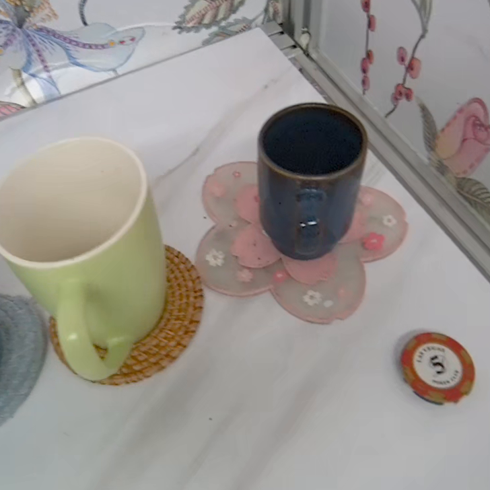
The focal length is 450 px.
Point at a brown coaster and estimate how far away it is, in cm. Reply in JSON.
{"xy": [160, 347], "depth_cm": 29.3}
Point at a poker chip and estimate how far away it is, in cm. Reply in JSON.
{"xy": [439, 373], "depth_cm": 25.9}
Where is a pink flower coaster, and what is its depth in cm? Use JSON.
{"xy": [318, 289], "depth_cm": 30.6}
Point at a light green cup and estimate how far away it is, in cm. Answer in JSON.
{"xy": [71, 219], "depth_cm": 27.5}
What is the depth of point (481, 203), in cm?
37.6
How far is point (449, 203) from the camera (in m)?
0.393
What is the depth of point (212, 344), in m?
0.295
